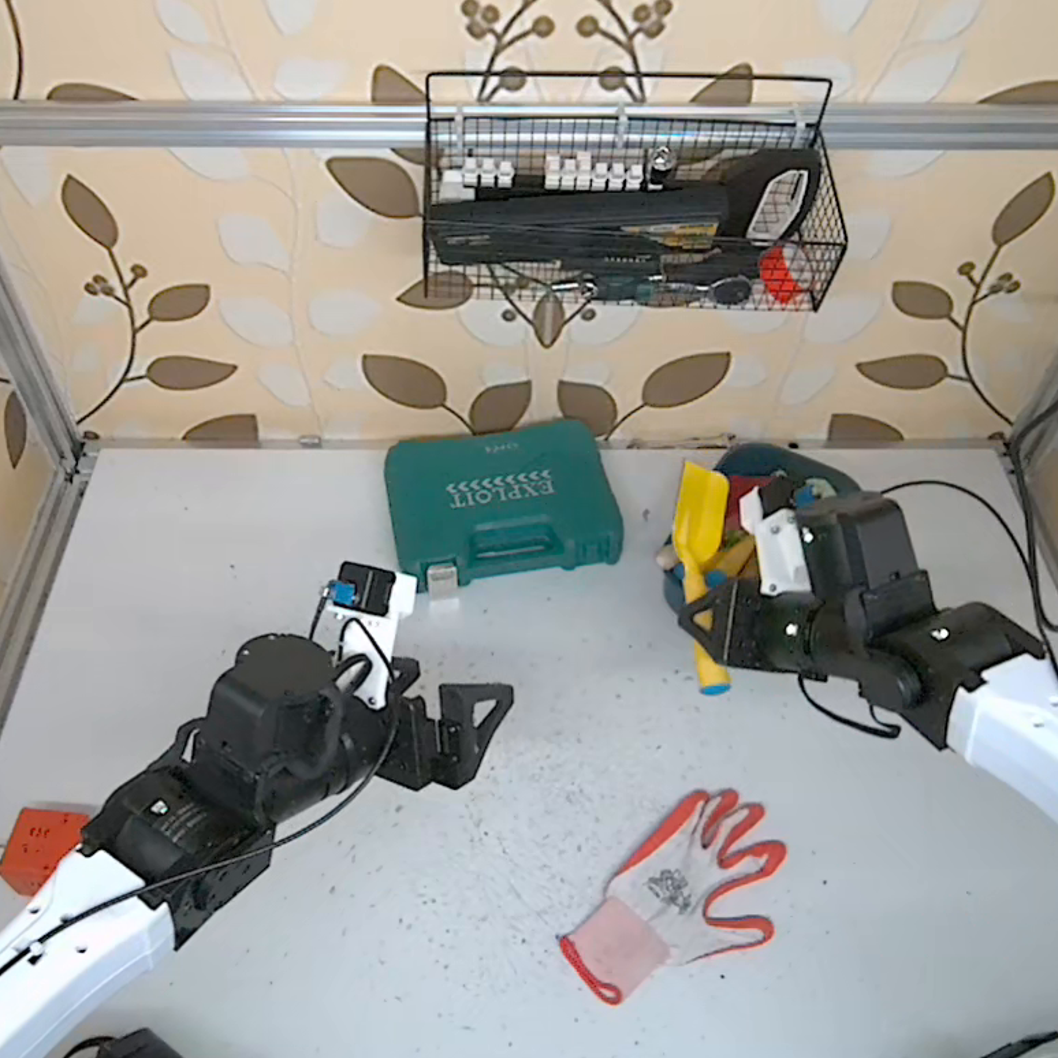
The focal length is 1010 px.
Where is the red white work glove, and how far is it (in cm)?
(654, 906), 86.6 cm
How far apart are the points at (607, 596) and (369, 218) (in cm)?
46.5
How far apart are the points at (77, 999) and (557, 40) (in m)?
0.824
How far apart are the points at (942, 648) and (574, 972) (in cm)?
43.5
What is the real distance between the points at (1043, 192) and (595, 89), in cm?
46.6
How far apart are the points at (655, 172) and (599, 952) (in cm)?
65.5
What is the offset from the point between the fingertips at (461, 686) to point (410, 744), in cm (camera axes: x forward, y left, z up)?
-10.3, 3.0, -2.3
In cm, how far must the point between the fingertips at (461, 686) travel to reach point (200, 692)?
24.2
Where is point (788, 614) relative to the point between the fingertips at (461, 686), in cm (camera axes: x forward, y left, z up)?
-3.8, -23.3, 5.7
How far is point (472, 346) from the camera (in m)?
1.151
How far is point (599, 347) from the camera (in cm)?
115.6
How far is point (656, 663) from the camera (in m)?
1.046
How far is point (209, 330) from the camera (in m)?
1.134
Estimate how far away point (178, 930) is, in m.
0.533
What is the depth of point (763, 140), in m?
0.925
